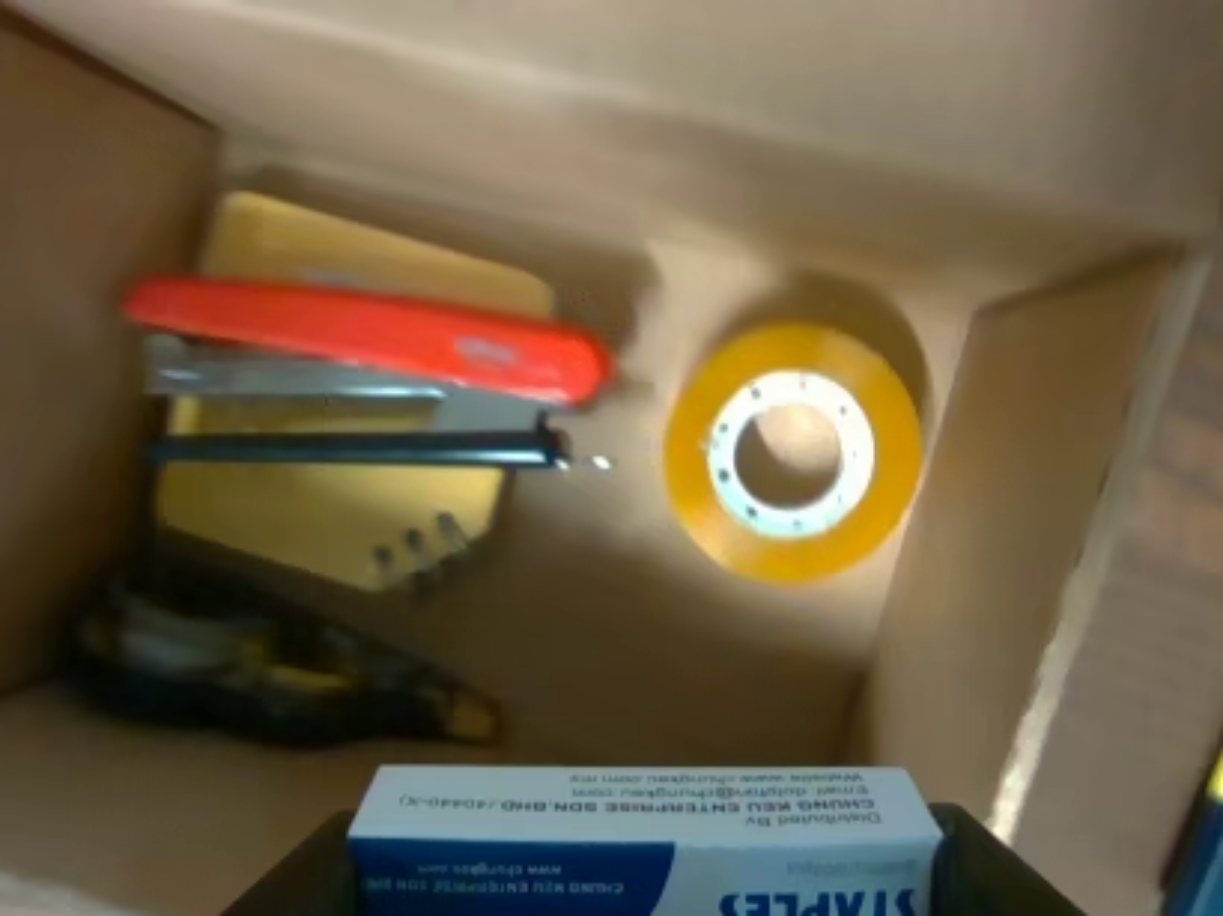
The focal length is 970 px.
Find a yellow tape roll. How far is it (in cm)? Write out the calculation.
Pixel: (780, 368)
Opposite edges: (700, 545), (883, 361)
Size in pixels = √((883 − 700)² + (545 − 361)²) = 260 px
Physical size ≈ 5.6 cm
Distance = focal length × physical size / size in pixels = 970 × 5.6 / 260 = 20.9 cm
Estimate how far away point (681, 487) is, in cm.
21.4
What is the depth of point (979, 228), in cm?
14.5
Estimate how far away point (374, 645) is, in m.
0.235
